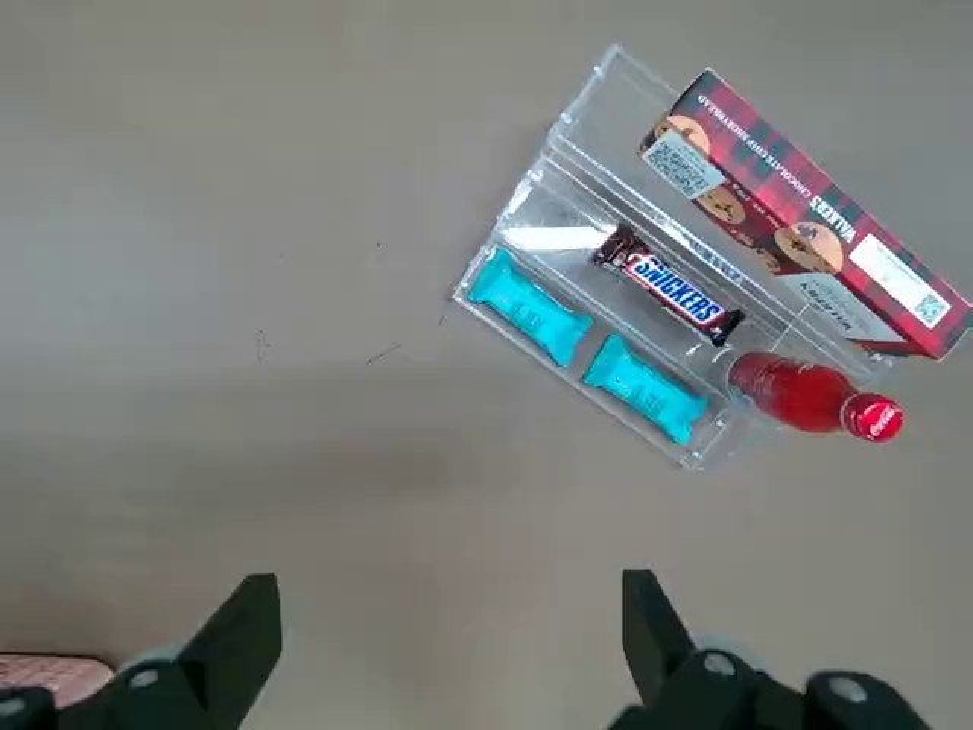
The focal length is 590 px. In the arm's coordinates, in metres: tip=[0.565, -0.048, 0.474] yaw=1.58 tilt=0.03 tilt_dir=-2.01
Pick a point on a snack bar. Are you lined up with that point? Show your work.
Snack bar: pixel (668, 297)
Going straight down, the gripper lands at: (493, 373)
Gap right in the image: about 0.155 m
Gap up in the image: about 0.078 m
Image right, in the arm's axes = (cos(yaw), sin(yaw)) = (cos(1.58), sin(1.58)) = (-0.009, 1.000)
Image up, in the arm's axes = (-sin(yaw), cos(yaw)) = (-1.000, -0.009)
Move = gap right * image right + gap up * image up = 0.155 * (-0.009, 1.000) + 0.078 * (-1.000, -0.009) = (-0.079, 0.154) m
Goal = tip + move = (0.565, -0.048) + (-0.079, 0.154) = (0.486, 0.106) m
Distance to move = sqrt((-0.079)^2 + 0.154^2) = 0.173 m
Lined up (within 0.02 m)? 0.173 >= 0.02, so no
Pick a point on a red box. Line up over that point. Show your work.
Red box: pixel (806, 212)
Going straight down, the gripper lands at: (493, 373)
Gap right in the image: about 0.203 m
Gap up in the image: about 0.128 m
Image right, in the arm's axes = (cos(yaw), sin(yaw)) = (cos(1.58), sin(1.58)) = (-0.009, 1.000)
Image up, in the arm's axes = (-sin(yaw), cos(yaw)) = (-1.000, -0.009)
Move = gap right * image right + gap up * image up = 0.203 * (-0.009, 1.000) + 0.128 * (-1.000, -0.009) = (-0.130, 0.202) m
Goal = tip + move = (0.565, -0.048) + (-0.130, 0.202) = (0.435, 0.154) m
Distance to move = sqrt((-0.130)^2 + 0.202^2) = 0.240 m
Lined up to begin with (within 0.02 m)? 0.240 >= 0.02, so no
